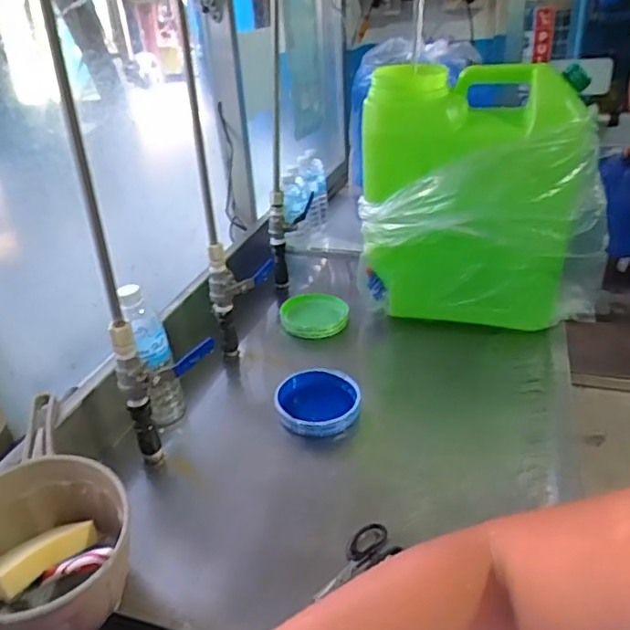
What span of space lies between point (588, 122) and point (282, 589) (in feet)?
2.27

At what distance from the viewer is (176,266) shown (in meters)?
1.08

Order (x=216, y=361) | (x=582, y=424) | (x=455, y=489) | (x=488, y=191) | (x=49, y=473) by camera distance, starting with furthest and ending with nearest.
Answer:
(x=582, y=424) > (x=216, y=361) > (x=488, y=191) > (x=455, y=489) > (x=49, y=473)

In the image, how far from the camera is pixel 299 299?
40.80 inches

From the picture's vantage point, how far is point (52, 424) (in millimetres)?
671

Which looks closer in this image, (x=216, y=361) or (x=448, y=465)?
(x=448, y=465)

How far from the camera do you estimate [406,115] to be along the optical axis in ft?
2.72

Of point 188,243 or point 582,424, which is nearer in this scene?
point 188,243

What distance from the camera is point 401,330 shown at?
3.218ft

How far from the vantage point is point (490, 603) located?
0.33 m

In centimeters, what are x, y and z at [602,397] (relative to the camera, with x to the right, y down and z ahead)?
(104.4, 30.0, 207.6)

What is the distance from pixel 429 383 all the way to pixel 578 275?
296 millimetres

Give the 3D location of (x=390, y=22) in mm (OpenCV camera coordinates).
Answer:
(224, -869, 1697)

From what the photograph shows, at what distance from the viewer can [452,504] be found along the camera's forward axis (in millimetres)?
690

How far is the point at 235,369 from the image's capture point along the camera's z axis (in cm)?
95.5

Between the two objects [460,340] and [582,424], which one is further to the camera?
[582,424]

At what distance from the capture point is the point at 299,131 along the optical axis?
1395mm

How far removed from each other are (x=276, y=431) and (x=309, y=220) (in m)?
0.74

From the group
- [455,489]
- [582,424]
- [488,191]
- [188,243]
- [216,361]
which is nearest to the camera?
[455,489]

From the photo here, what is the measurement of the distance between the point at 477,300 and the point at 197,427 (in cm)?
49.5

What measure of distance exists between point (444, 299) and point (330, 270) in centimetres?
52.5

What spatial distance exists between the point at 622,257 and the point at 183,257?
2068 mm

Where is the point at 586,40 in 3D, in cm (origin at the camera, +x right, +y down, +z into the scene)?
(107.2, -108.3, 225.4)
